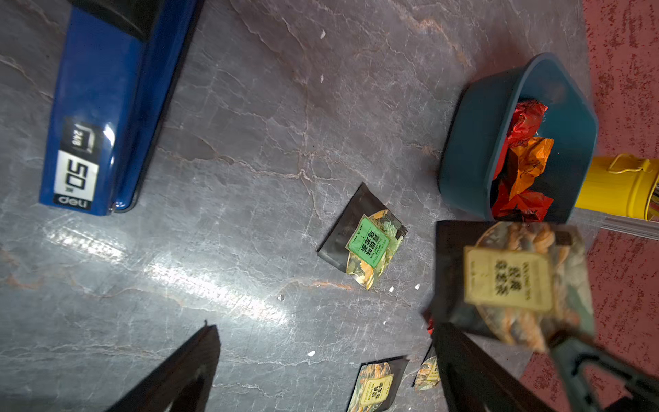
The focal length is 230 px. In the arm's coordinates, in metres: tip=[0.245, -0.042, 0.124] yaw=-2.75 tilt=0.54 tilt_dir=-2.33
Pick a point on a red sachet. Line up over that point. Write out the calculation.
Red sachet: at (529, 203)
Where the gripper would land: (260, 237)
Gap right in the picture ≈ 0.360 m
Gap up in the picture ≈ -0.009 m, after correcting for the viewing angle (in raw pixels, the point is above the landing spot)
Picture right, in the arm's axes = (cos(yaw), sin(yaw)) = (cos(-2.75), sin(-2.75)) = (-0.924, -0.382)
Picture up, in the arm's axes = (-sin(yaw), cos(yaw)) = (0.382, -0.924)
Move = gap right · picture right + gap up · picture up = 0.360 · (-0.924, -0.382) + (-0.009) · (0.382, -0.924) = (-0.336, -0.129) m
New position = tip + move = (0.245, -0.042) + (-0.336, -0.129) = (-0.091, -0.171) m
Distance to move = √((-0.336)² + (-0.129)²) = 0.360 m
Lined up already (within 0.02 m)? 0.360 ≥ 0.02, so no
